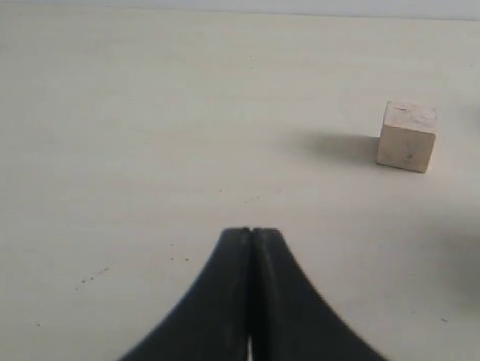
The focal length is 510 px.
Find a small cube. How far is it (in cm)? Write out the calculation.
Location: (407, 142)
Opposite edges: (401, 169), (413, 105)
Size in the image = √((413 - 401)² + (169 - 105)²) = 65 px
True size ≈ 5.3 cm
Distance = focal length · true size / size in the image = 510 · 5.3 / 65 = 41.6 cm
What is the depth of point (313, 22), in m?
0.65
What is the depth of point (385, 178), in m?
0.40
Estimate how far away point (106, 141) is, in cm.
43.6
